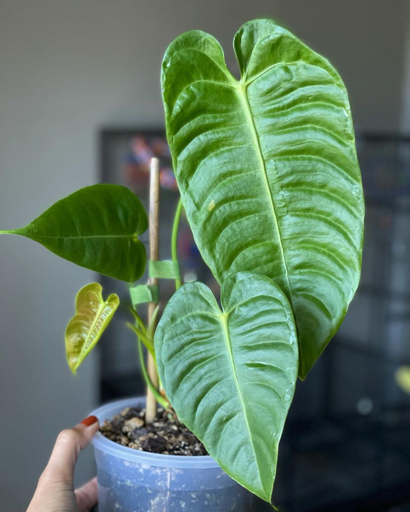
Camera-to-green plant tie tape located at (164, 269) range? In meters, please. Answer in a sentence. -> I'd estimate 0.612 metres.
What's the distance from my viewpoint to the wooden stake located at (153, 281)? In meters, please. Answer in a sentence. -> Its depth is about 0.624 metres.
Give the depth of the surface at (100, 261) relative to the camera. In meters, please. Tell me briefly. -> 0.566 metres from the camera.
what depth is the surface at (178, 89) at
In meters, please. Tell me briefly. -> Depth: 0.527 metres.
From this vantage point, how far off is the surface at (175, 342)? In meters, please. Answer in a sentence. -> It's about 0.524 metres away.
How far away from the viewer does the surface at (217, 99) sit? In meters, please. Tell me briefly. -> Approximately 0.538 metres.
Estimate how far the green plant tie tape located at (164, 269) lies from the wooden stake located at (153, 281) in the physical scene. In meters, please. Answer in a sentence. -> That's roughly 0.018 metres.
